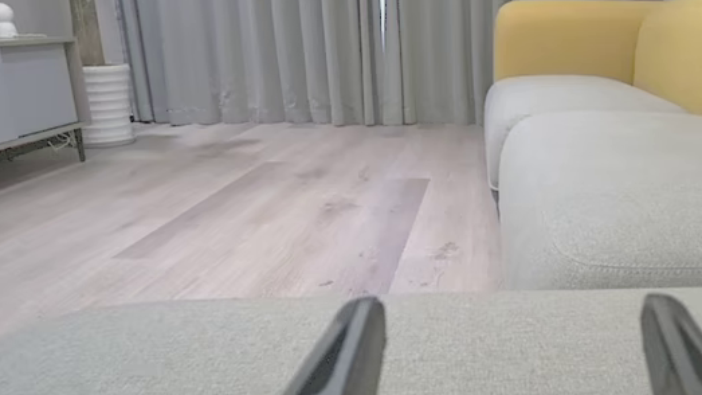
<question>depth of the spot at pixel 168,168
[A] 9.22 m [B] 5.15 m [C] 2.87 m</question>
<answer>[C] 2.87 m</answer>
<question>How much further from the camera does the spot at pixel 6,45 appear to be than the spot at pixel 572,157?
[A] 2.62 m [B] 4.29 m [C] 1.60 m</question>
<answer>[C] 1.60 m</answer>
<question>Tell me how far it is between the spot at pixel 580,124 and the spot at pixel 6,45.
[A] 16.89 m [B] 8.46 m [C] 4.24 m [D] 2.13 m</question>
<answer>[D] 2.13 m</answer>
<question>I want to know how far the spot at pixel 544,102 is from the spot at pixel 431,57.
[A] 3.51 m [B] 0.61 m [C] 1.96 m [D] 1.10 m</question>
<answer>[C] 1.96 m</answer>
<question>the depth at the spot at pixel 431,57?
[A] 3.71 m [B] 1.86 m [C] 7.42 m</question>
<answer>[A] 3.71 m</answer>
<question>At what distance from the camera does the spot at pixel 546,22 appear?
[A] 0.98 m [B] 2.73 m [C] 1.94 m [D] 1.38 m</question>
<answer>[B] 2.73 m</answer>
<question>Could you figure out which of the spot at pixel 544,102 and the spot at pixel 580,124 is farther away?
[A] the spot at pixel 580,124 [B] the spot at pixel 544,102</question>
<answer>[B] the spot at pixel 544,102</answer>
